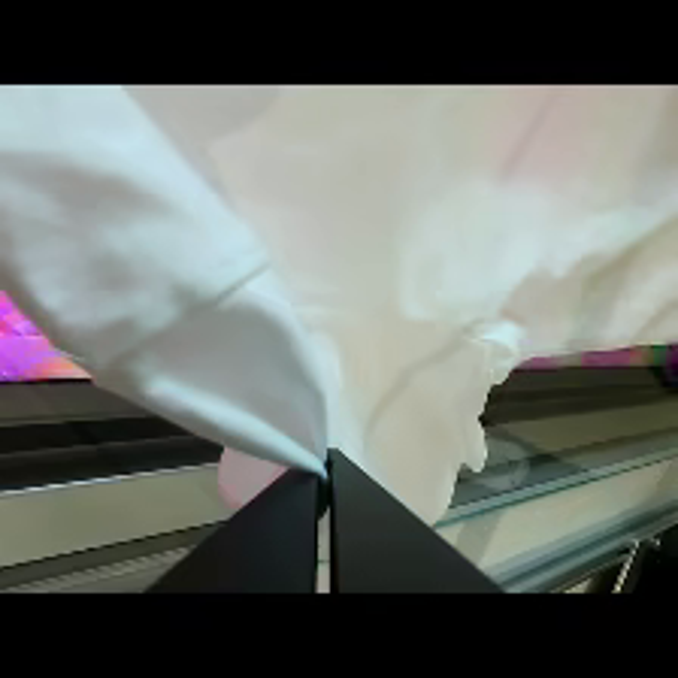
- What distance separates the spot at pixel (488,555) from the spot at pixel (543,540)? (in meters) Answer in JSON.
- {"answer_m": 0.055}
- How far is the spot at pixel (28,528) away from the spot at pixel (98,458)? (in meters) Answer in JSON.
- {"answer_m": 0.029}
- Distance, the spot at pixel (497,528) to the spot at pixel (600,500)? (in meters) Answer in JSON.
- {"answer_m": 0.118}
